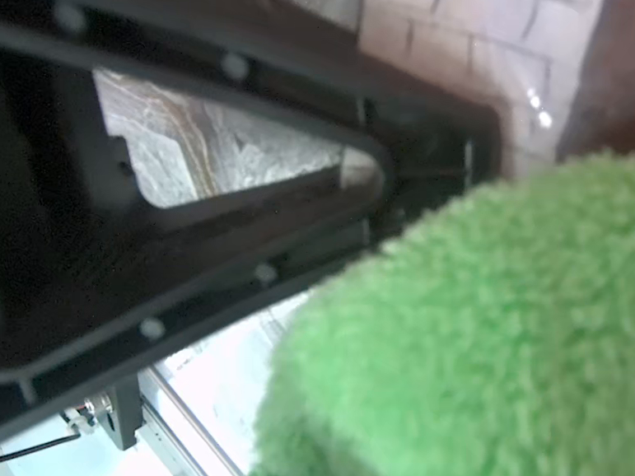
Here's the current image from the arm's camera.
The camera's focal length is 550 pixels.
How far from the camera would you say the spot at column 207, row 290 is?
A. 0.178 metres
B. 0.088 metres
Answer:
B
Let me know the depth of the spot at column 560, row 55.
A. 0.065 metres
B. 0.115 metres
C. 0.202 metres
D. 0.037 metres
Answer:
A
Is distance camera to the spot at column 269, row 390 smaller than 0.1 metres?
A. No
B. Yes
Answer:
B
